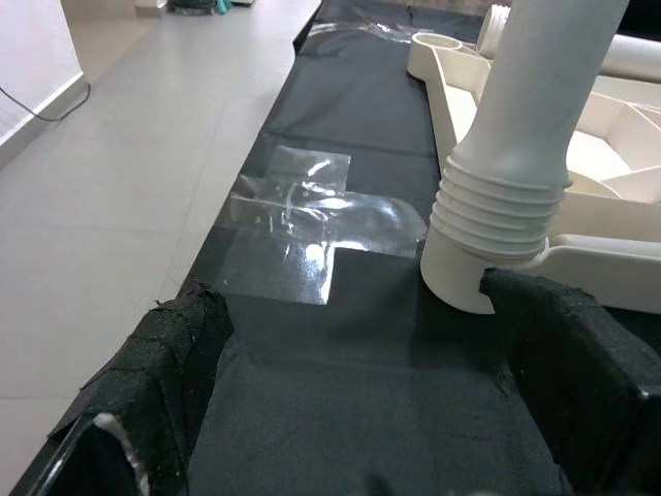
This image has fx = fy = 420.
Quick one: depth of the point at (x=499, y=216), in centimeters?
17.3
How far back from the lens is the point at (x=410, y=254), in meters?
0.243
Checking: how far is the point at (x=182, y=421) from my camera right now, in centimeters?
7.2
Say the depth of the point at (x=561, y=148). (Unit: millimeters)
161
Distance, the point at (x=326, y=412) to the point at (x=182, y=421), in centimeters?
10.1
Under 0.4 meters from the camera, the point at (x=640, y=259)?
Yes
